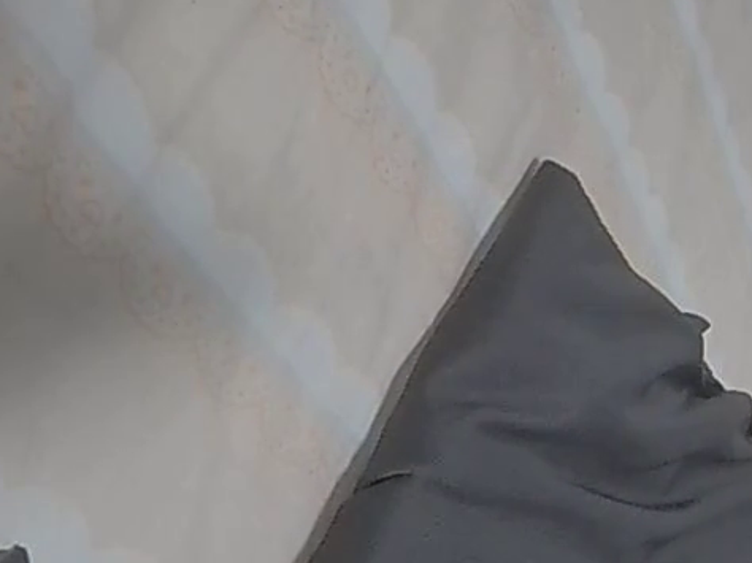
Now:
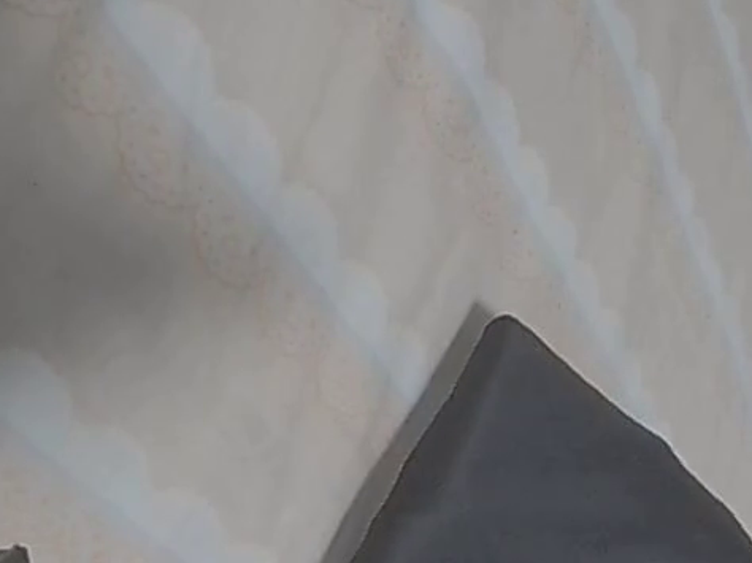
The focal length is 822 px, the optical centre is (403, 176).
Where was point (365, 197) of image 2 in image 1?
[458, 56]
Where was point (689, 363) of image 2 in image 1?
[724, 266]
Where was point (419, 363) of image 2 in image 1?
[501, 218]
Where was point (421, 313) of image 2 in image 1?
[502, 171]
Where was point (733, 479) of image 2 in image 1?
out of view
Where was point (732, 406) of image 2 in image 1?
out of view
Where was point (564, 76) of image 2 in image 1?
out of view
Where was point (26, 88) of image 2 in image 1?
out of view
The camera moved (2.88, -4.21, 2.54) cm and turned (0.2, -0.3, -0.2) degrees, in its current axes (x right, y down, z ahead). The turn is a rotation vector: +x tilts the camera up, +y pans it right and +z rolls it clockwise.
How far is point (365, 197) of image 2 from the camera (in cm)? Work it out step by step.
In image 1: (458, 56)
Lens distortion: small
With the camera's turn undone = (458, 56) rotated by (-0.2, 0.3, 0.2) degrees = (463, 59)
Shift in y = 59 − 197 = -138 px
Pixels from centre = 59 − 176 = -117 px
Depth = (focal length × move down − pixels from centre × move ahead) ÷ shift = (822 × (-4.21) − (-117) × 2.54) ÷ (-138) = (-3460.62 − (-297.18)) ÷ (-138) = -3163.44 ÷ (-138) = 22.9 cm
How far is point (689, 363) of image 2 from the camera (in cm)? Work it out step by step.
In image 1: (724, 266)
Lens distortion: too large to triangulate
Estimated depth ≈ 37.6 cm
